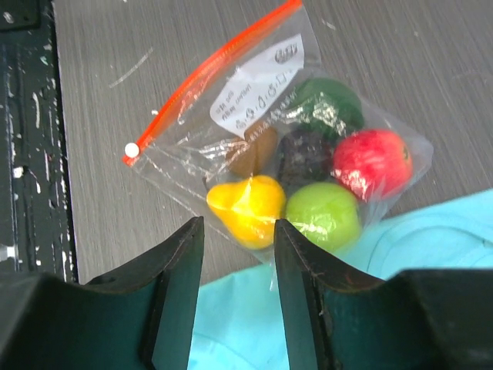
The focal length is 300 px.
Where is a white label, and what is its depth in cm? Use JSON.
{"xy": [257, 82], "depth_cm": 32.8}
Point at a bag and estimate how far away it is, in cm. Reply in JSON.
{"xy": [260, 140], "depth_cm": 31.8}
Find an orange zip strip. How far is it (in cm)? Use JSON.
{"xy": [239, 45], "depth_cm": 30.2}
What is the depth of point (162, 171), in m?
0.361
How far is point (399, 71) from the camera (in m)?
0.407
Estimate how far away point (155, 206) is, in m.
0.357
